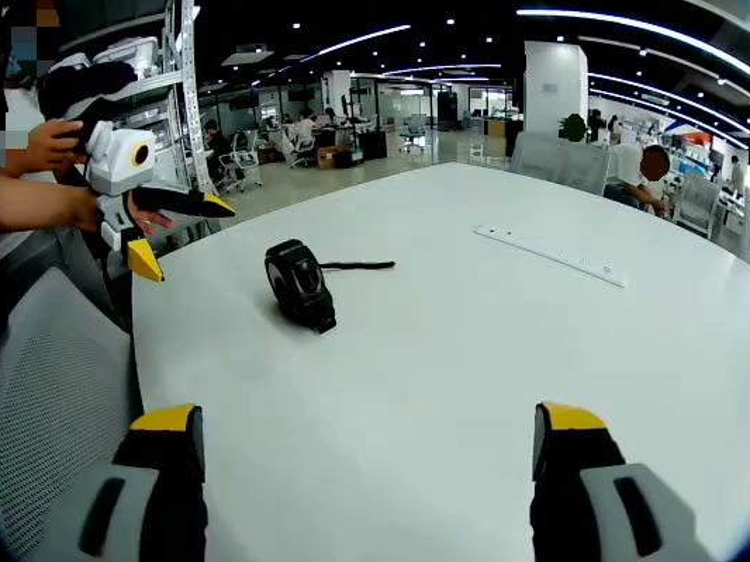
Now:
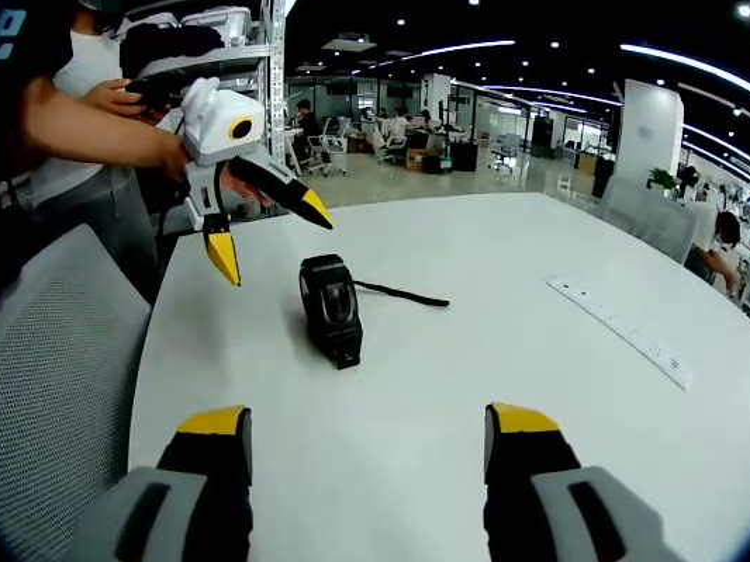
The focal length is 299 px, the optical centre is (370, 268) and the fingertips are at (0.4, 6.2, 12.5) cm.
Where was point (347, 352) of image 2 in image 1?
[323, 317]
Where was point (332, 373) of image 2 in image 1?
[314, 338]
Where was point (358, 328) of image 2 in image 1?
[327, 294]
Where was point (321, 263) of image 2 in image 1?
[284, 247]
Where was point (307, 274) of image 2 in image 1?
[274, 260]
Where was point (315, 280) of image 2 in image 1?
[284, 262]
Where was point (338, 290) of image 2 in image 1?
[306, 263]
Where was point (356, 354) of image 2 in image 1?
[332, 317]
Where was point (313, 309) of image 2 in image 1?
[285, 289]
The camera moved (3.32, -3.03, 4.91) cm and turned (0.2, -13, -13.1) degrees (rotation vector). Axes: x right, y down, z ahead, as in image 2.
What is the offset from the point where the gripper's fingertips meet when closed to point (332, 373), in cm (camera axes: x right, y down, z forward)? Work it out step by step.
In image 1: (314, 338)
Lens distortion: too large to triangulate
Depth ≈ 27.0 cm
Right of the camera ≈ -3.6 cm
Down from the camera ≈ 10.0 cm
From the fingertips = (right, down, depth) - fingertips = (-3.6, 10.0, 27.0) - (0.4, 6.2, 12.5) = (-4.0, 3.8, 14.5) cm
If I closed now, would that point be between the fingertips? no
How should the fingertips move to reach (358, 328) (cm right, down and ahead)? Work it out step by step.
In image 1: (327, 294)
Lens distortion: small
With the camera's turn undone = (327, 294) rotated by (-0.2, 13, 13.1) degrees = (390, 292)
Parallax in y = 292 - 328 = -36 px
Pixels from centre = 292 - 268 = 24 px
Depth = (focal length · move down - pixels from centre · move ahead) / parallax = (299 · (-3.03) - 24 · 4.91) / (-36) = (-905.97 - 117.84) / (-36) = -1023.81 / (-36) = 28.4 cm
Right of the camera = (x - centre x) · depth / focal length = (358 - 370) · 28.4 / 299 = -1.1 cm
Down from the camera = (y - centre y) · depth / focal length = (328 - 268) · 28.4 / 299 = 5.7 cm
From the fingertips = (right, down, depth) - fingertips = (-1.1, 5.7, 28.4) - (0.4, 6.2, 12.5) = (-1.5, -0.5, 15.9) cm
If I closed now, would that point be between the fingertips? no
